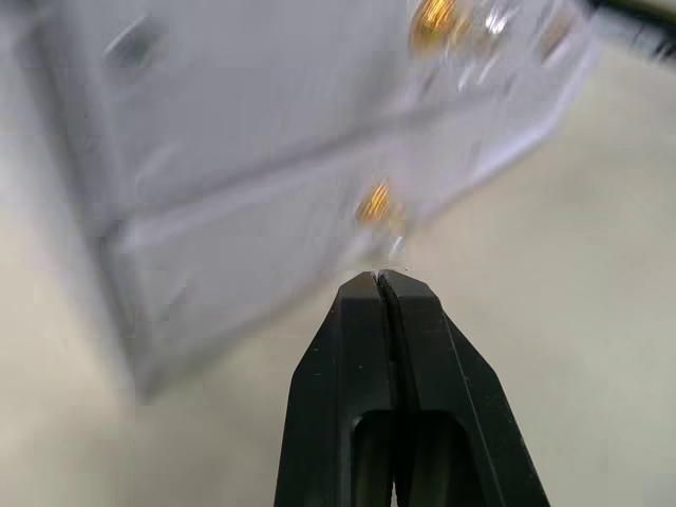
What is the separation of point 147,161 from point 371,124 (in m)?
0.057

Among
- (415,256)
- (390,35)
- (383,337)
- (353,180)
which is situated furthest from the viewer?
(415,256)

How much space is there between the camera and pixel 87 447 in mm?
93

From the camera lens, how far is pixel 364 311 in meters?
0.073

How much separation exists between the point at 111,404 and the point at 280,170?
70 mm

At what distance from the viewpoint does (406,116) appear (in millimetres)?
116

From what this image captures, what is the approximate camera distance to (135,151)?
0.069 meters

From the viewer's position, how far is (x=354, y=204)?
0.125 metres

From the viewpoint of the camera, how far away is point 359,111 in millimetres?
100

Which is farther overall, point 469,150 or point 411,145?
point 469,150

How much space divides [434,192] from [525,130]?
0.308ft

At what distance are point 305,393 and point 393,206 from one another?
3.72 inches

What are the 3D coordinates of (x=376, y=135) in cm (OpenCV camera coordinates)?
(1.1, -3.1, 11.1)

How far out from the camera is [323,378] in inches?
2.50

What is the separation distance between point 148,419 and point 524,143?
229 mm

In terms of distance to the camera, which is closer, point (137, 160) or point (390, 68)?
point (137, 160)

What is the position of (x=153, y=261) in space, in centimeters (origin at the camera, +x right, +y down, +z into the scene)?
(-3.6, 0.2, 8.3)

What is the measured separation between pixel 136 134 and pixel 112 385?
0.220ft

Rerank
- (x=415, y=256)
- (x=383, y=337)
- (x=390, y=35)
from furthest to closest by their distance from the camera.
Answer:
1. (x=415, y=256)
2. (x=390, y=35)
3. (x=383, y=337)

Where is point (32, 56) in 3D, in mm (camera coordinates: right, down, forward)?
(-40, -26, 55)

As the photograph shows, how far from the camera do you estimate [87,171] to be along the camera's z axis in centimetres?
6.8

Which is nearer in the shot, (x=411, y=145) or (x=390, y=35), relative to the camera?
(x=390, y=35)

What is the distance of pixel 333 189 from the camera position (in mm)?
112
